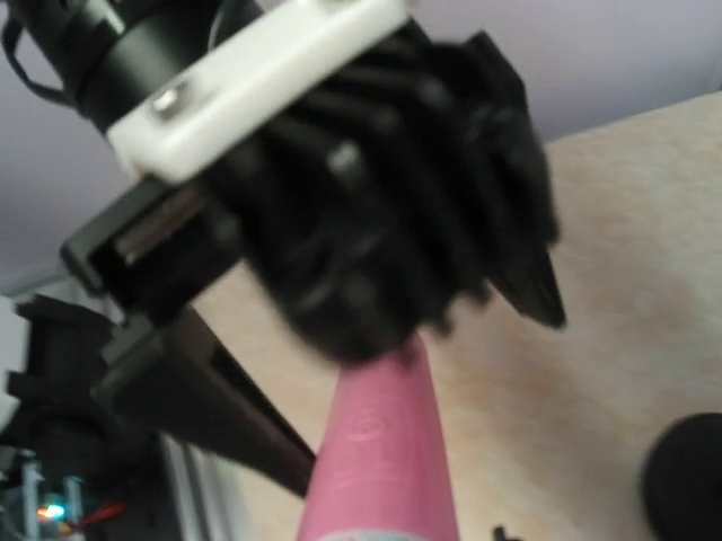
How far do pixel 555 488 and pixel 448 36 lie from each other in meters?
0.374

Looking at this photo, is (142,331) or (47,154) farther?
(47,154)

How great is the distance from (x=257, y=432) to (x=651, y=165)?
0.517 meters

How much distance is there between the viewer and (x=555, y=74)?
0.555 meters

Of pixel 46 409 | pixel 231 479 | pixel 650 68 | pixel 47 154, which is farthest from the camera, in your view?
pixel 650 68

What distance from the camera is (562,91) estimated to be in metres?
0.575

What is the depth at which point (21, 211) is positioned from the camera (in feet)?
1.577

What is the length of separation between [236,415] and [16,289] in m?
0.495

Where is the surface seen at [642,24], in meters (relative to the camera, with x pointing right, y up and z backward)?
(0.302, 0.260, -0.540)

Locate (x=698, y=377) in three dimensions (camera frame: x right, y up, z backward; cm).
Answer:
(25.6, -7.9, -38.7)

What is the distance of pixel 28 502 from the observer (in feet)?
1.266

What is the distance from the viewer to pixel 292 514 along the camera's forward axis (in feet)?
1.200

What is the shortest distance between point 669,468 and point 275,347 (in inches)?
11.77

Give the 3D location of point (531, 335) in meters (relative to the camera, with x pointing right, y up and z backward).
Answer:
(0.135, -0.049, -0.428)

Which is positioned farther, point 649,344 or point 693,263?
point 693,263

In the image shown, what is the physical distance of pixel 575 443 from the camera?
371 millimetres

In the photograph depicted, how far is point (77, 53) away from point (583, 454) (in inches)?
14.61

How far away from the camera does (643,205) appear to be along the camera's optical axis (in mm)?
494

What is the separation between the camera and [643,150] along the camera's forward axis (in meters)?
0.538

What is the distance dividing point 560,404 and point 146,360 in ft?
1.108

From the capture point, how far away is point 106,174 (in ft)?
1.568

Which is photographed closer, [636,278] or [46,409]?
[46,409]

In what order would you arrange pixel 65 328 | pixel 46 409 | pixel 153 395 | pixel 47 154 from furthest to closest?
pixel 47 154
pixel 65 328
pixel 46 409
pixel 153 395
